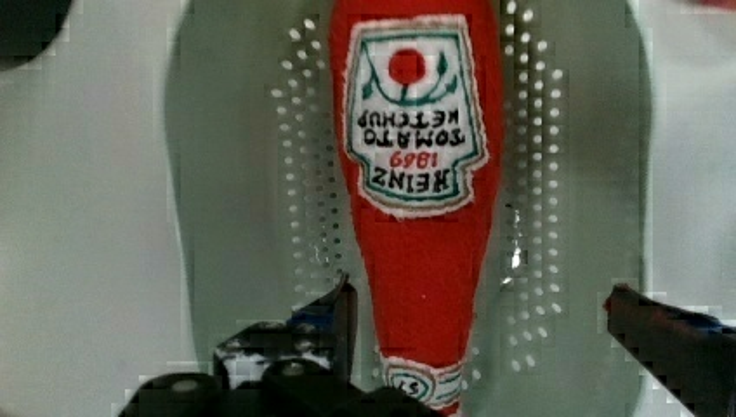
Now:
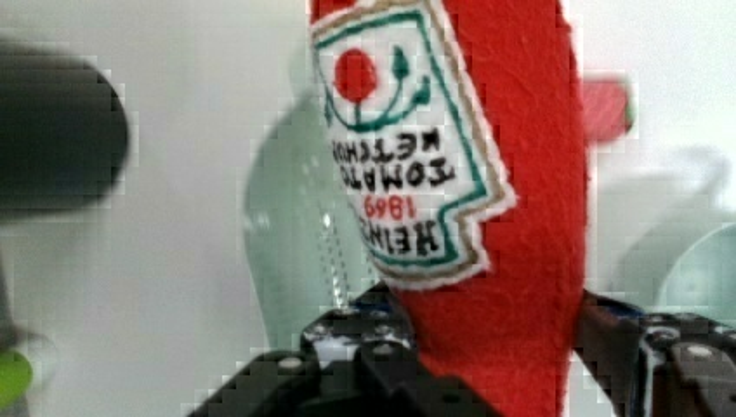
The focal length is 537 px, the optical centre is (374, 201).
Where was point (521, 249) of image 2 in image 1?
moved
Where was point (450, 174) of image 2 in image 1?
moved
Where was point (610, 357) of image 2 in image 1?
on the gripper
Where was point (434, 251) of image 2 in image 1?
moved
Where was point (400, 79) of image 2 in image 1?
moved
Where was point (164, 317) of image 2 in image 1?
out of view
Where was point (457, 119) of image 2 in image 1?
moved
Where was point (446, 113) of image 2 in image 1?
moved
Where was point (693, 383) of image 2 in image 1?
on the gripper
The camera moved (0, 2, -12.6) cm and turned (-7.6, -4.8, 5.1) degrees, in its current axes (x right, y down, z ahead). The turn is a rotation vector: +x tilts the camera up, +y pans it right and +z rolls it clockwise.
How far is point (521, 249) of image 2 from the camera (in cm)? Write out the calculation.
Same point in image 1: it moved, so can't triangulate
Depth: about 11.9 cm
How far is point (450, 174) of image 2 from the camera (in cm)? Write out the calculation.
Same point in image 1: it moved, so can't triangulate
Depth: about 11.1 cm
